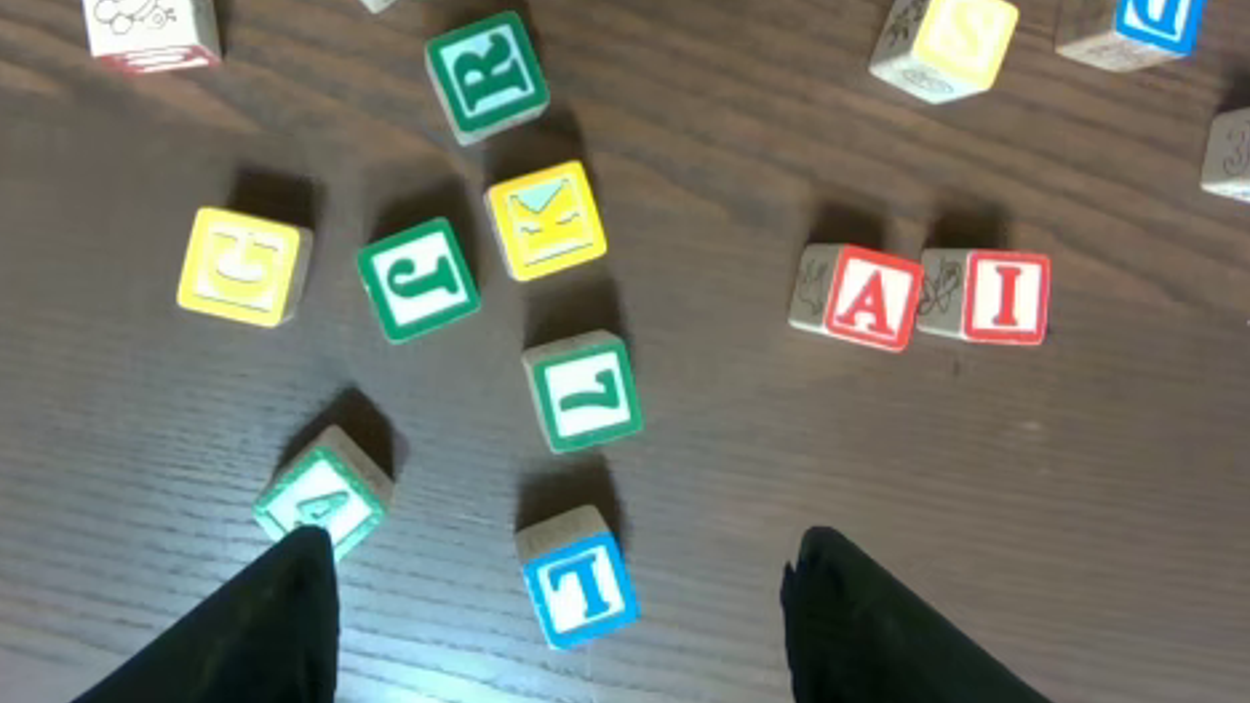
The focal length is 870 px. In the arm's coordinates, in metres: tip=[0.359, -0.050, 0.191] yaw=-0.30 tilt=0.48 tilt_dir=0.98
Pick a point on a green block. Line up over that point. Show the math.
Green block: at (418, 279)
Going straight down, the gripper lands at: (465, 373)
Offset right in the image ≈ -0.016 m
Offset up in the image ≈ 0.032 m
Image right, in the arm's axes = (cos(yaw), sin(yaw)) = (cos(-0.30), sin(-0.30)) = (0.955, -0.296)
Image up, in the arm's axes = (-sin(yaw), cos(yaw)) = (0.296, 0.955)
Move = offset right × image right + offset up × image up = -0.016 × (0.955, -0.296) + 0.032 × (0.296, 0.955) = (-0.006, 0.035) m
Target = tip + move = (0.359, -0.050) + (-0.006, 0.035) = (0.353, -0.015) m
Length of the move = √((-0.006)² + 0.035²) = 0.036 m
Lined up to begin with (within 0.02 m)? 0.036 ≥ 0.02, so no
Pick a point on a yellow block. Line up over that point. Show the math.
Yellow block: at (540, 204)
Going straight down, the gripper lands at: (465, 373)
Offset right in the image ≈ 0.020 m
Offset up in the image ≈ 0.054 m
Image right, in the arm's axes = (cos(yaw), sin(yaw)) = (cos(-0.30), sin(-0.30)) = (0.955, -0.296)
Image up, in the arm's axes = (-sin(yaw), cos(yaw)) = (0.296, 0.955)
Move = offset right × image right + offset up × image up = 0.020 × (0.955, -0.296) + 0.054 × (0.296, 0.955) = (0.035, 0.046) m
Target = tip + move = (0.359, -0.050) + (0.035, 0.046) = (0.394, -0.004) m
Length of the move = √(0.035² + 0.046²) = 0.058 m
Lined up to begin with (within 0.02 m)? 0.058 ≥ 0.02, so no
